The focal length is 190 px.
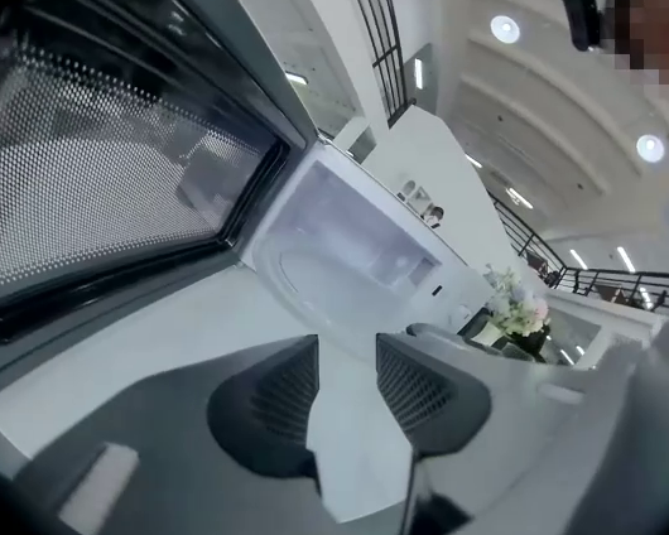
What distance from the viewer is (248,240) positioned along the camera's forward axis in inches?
11.76

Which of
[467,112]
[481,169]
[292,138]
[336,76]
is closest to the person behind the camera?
[292,138]

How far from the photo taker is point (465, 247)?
8.787 ft

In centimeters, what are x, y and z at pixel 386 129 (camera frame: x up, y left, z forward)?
(264.9, -97.2, 301.9)

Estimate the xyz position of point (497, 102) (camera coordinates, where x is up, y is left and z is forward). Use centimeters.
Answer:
(343.4, -341.9, 230.0)

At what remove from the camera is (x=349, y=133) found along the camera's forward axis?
8.853 ft

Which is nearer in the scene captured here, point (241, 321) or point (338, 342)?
point (241, 321)

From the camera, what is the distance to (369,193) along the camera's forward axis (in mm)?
268

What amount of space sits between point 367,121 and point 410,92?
5.422ft

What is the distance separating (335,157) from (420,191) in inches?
118.02

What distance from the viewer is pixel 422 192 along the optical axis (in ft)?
8.839

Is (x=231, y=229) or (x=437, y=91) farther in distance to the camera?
(x=437, y=91)

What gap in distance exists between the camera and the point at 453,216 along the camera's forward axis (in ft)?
8.559

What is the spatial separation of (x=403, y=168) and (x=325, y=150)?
328.2 centimetres

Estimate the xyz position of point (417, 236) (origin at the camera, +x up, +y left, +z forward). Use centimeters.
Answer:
(5.0, -13.6, 29.4)

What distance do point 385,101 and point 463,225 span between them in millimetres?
2635

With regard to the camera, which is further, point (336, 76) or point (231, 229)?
point (336, 76)

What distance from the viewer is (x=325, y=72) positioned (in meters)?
1.996

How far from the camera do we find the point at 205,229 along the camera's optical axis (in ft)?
0.685

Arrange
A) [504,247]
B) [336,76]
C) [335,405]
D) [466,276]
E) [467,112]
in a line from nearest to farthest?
[335,405], [466,276], [336,76], [504,247], [467,112]

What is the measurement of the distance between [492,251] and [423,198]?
147.2 centimetres

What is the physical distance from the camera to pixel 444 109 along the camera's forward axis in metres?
3.245

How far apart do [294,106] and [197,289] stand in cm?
25.1
